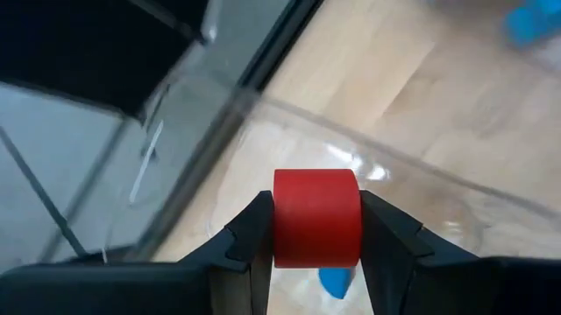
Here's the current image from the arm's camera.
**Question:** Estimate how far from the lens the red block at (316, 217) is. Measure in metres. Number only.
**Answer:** 0.089

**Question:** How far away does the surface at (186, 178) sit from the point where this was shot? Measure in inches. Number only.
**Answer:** 12.0

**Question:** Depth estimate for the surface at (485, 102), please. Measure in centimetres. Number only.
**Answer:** 21.7

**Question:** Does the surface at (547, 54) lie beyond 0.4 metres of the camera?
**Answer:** No

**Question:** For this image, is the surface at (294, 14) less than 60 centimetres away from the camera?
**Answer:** Yes

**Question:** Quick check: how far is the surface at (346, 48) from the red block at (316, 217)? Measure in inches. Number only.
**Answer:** 8.6

